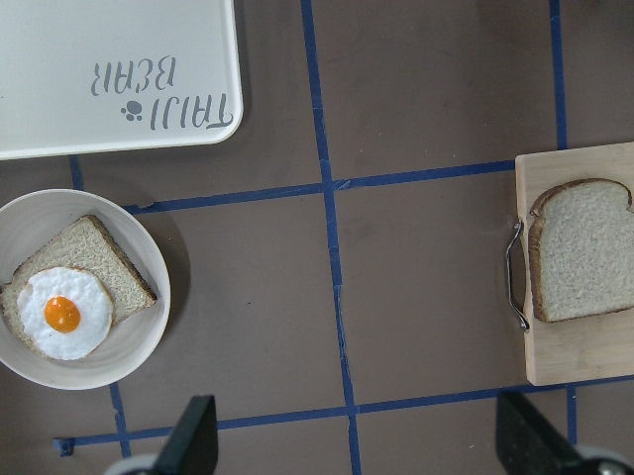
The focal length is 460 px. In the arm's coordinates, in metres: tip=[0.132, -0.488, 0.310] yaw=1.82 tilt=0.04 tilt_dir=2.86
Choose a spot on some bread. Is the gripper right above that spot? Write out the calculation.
Bread: at (581, 230)
Going straight down, the gripper lands at: (325, 272)
Error right in the picture ≈ 0.247 m
Error up in the picture ≈ 0.039 m
Picture right, in the arm's axes = (cos(yaw), sin(yaw)) = (cos(1.82), sin(1.82)) = (-0.247, 0.969)
Picture up, in the arm's axes = (-sin(yaw), cos(yaw)) = (-0.969, -0.247)
Move = error right * picture right + error up * picture up = 0.247 * (-0.247, 0.969) + 0.039 * (-0.969, -0.247) = (-0.099, 0.230) m
New position = tip + move = (0.132, -0.488) + (-0.099, 0.230) = (0.033, -0.258) m
Distance to move = sqrt((-0.099)^2 + 0.230^2) = 0.250 m
Lined up (within 0.02 m)? 0.250 >= 0.02, so no
